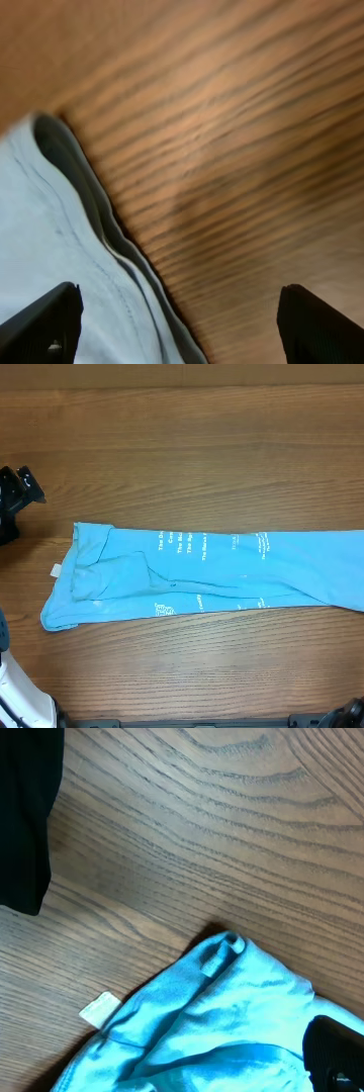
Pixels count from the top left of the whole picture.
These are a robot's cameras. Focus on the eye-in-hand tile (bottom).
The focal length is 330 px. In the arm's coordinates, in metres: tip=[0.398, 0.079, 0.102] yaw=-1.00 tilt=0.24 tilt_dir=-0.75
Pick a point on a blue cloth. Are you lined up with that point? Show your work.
Blue cloth: pixel (232, 1026)
Spot straight below the gripper: (107, 896)
Error right in the picture ≈ 0.074 m
Error up in the picture ≈ -0.084 m
Picture right, in the arm's axes = (cos(yaw), sin(yaw)) = (cos(-1.00), sin(-1.00)) = (0.540, -0.841)
Picture up, in the arm's axes = (-sin(yaw), cos(yaw)) = (0.841, 0.540)
Move = error right * picture right + error up * picture up = 0.074 * (0.540, -0.841) + (-0.084) * (0.841, 0.540) = (-0.031, -0.108) m
Target = tip + move = (0.398, 0.079) + (-0.031, -0.108) = (0.367, -0.029) m
Distance to move = sqrt((-0.031)^2 + (-0.108)^2) = 0.112 m
Lined up (within 0.02 m)? 0.112 >= 0.02, so no
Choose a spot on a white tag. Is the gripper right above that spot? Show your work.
White tag: pixel (98, 1010)
Spot straight below the gripper: (107, 896)
Error right in the picture ≈ -0.009 m
Error up in the picture ≈ -0.083 m
Picture right, in the arm's axes = (cos(yaw), sin(yaw)) = (cos(-1.00), sin(-1.00)) = (0.540, -0.841)
Picture up, in the arm's axes = (-sin(yaw), cos(yaw)) = (0.841, 0.540)
Move = error right * picture right + error up * picture up = -0.009 * (0.540, -0.841) + (-0.083) * (0.841, 0.540) = (-0.075, -0.037) m
Target = tip + move = (0.398, 0.079) + (-0.075, -0.037) = (0.323, 0.042) m
Distance to move = sqrt((-0.075)^2 + (-0.037)^2) = 0.084 m
Lined up (within 0.02 m)? 0.084 >= 0.02, so no
